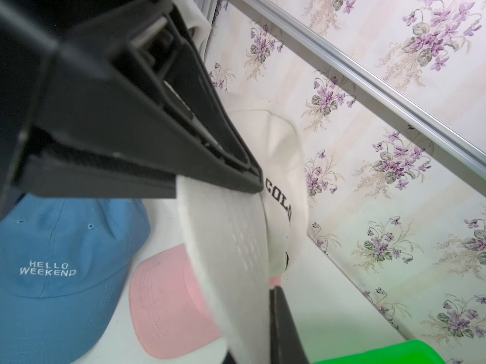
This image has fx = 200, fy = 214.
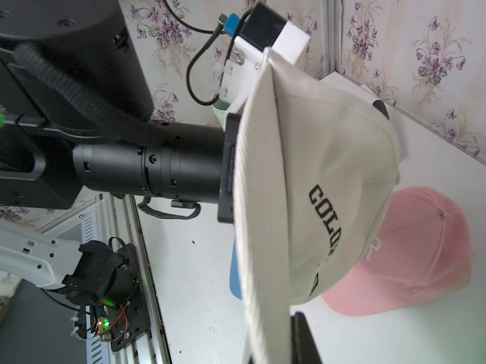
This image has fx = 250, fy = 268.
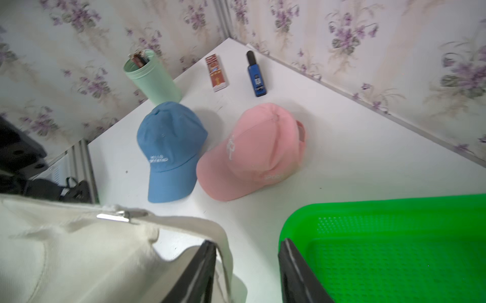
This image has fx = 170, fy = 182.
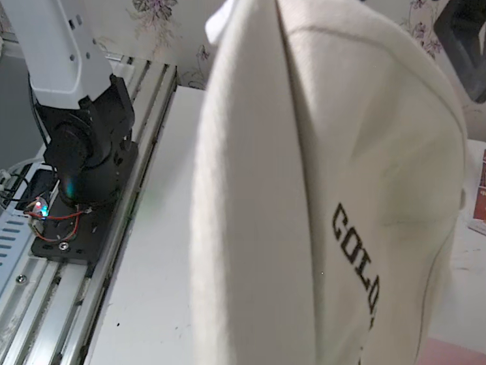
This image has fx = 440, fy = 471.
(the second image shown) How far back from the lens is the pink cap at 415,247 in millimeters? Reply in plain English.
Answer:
It's about 321 mm away.
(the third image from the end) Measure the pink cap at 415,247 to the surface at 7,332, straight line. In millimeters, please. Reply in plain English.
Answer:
Estimated: 801 mm.
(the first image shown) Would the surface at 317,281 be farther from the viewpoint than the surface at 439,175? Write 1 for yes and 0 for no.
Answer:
1
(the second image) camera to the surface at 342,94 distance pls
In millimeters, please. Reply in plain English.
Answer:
It's roughly 120 mm from the lens.
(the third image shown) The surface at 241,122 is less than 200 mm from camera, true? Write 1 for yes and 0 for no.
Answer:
0
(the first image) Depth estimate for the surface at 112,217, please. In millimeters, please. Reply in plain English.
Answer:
Maybe 314 mm.
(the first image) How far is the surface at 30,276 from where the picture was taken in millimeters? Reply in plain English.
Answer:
That's 265 mm.
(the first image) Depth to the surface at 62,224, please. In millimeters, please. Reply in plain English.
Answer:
The camera is 270 mm from the surface at 62,224.
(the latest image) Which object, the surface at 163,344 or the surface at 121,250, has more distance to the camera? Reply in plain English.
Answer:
I'd go with the surface at 121,250.
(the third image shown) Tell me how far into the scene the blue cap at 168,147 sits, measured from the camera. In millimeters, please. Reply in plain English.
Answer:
The depth is 415 mm.
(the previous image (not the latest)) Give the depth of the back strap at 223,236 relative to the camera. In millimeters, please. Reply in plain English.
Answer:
The camera is 111 mm from the back strap at 223,236.
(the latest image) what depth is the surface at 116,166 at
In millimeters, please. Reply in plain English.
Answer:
Approximately 606 mm.
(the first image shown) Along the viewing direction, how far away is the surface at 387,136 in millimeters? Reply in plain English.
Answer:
Roughly 434 mm.
